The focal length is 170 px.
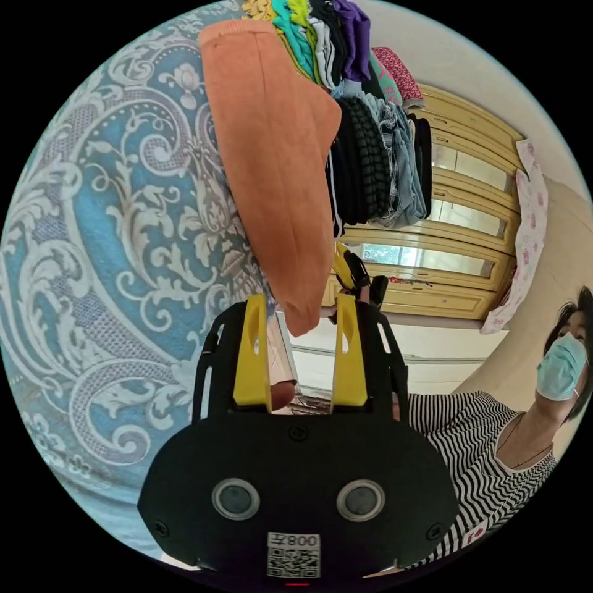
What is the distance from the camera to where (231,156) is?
6.00 inches

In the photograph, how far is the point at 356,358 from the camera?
0.255ft

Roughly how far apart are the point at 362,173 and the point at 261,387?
607 mm

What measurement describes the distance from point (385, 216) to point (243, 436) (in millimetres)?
659

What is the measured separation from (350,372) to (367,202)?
1.843 feet

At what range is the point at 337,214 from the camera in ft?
1.770

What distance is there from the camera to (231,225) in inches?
8.25

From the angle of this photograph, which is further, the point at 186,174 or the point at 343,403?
the point at 186,174

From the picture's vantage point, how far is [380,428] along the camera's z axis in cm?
4.6

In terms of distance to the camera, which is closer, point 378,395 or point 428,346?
point 378,395

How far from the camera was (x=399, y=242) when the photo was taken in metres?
1.319

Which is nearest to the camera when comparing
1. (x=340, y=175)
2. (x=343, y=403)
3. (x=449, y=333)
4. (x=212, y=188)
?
(x=343, y=403)

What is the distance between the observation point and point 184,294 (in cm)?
15.3

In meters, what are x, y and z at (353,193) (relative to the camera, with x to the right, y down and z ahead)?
(0.171, -0.349, 0.477)

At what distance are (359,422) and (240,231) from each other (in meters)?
0.252

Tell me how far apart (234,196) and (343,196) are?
43.2cm

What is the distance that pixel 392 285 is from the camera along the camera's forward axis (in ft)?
5.290

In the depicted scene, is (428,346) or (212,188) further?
(428,346)

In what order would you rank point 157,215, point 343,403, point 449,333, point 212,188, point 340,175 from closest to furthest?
point 343,403, point 157,215, point 212,188, point 340,175, point 449,333

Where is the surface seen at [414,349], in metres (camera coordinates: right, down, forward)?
(1.497, 0.615, 1.941)

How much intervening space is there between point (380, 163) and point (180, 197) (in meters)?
0.577

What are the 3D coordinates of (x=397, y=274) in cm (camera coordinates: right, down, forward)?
(95.3, -27.2, 152.8)

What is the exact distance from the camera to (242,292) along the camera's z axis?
0.823 ft
